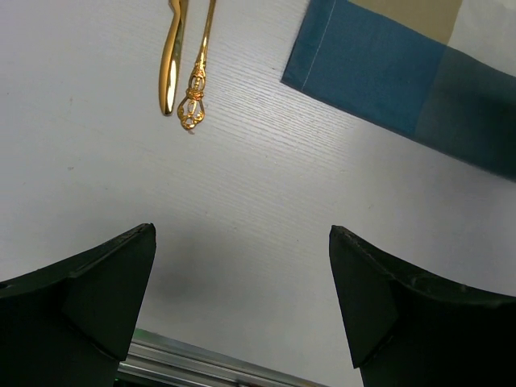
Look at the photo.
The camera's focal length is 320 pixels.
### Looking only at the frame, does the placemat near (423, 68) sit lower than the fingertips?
No.

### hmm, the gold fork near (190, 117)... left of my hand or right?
Left.

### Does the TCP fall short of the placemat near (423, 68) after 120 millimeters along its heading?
Yes.

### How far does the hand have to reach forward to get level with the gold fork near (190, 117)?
Approx. 0.170 meters.

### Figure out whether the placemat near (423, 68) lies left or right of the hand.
Right.

